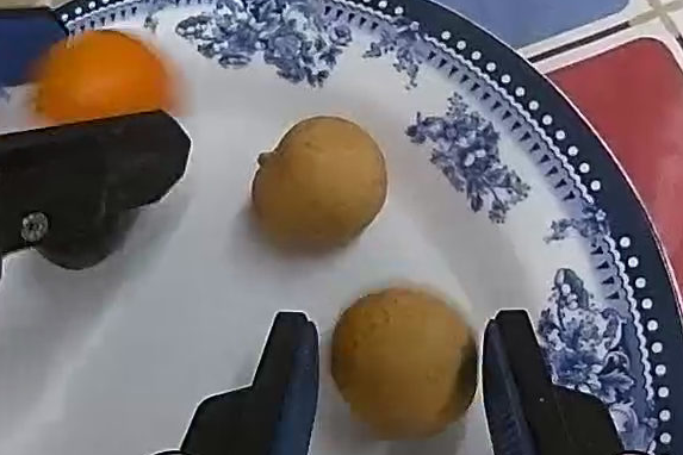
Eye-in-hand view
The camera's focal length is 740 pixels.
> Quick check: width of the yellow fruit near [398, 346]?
Maybe 2.3 centimetres.
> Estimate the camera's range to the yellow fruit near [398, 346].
Roughly 10.9 centimetres.
